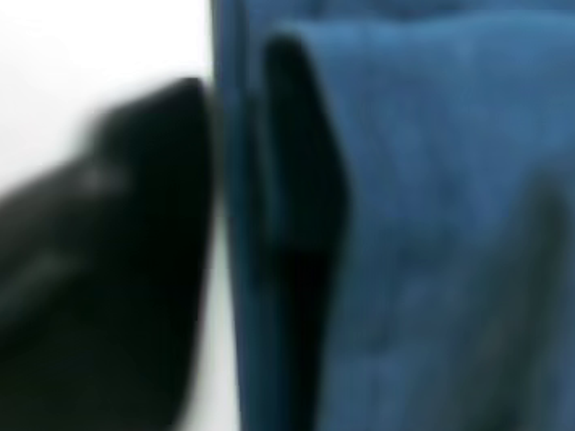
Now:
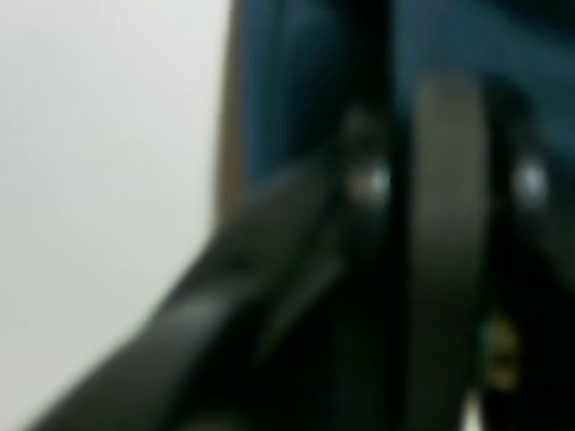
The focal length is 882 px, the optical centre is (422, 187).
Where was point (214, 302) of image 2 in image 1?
on the gripper
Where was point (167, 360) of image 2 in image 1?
on the gripper
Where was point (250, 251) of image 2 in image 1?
on the gripper
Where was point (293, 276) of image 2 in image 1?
on the gripper
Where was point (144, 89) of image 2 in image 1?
out of view
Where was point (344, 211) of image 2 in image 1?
on the gripper
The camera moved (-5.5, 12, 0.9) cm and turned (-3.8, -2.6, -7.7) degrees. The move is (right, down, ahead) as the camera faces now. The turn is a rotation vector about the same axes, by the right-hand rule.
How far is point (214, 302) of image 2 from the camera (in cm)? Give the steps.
Match in image 1: it moves with the camera, so can't triangulate
Estimated depth ≈ 8.1 cm
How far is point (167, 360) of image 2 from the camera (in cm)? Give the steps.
Match in image 1: it moves with the camera, so can't triangulate
Estimated depth ≈ 7.2 cm
